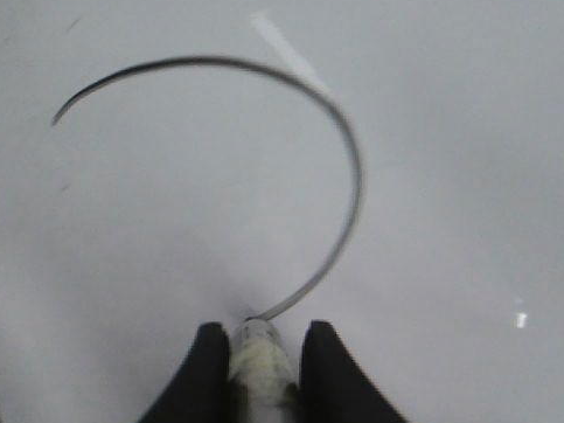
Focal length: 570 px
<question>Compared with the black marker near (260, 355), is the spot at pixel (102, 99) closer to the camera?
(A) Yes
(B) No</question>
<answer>(B) No</answer>
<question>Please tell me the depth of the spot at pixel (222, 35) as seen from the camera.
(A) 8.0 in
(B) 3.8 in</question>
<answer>(A) 8.0 in</answer>
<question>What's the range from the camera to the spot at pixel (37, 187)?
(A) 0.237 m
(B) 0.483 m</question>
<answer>(A) 0.237 m</answer>
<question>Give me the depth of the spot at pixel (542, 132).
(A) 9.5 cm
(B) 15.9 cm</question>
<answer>(B) 15.9 cm</answer>
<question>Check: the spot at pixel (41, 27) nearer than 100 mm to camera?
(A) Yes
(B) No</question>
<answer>(B) No</answer>
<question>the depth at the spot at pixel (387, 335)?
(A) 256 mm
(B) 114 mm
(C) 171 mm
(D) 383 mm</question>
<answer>(C) 171 mm</answer>
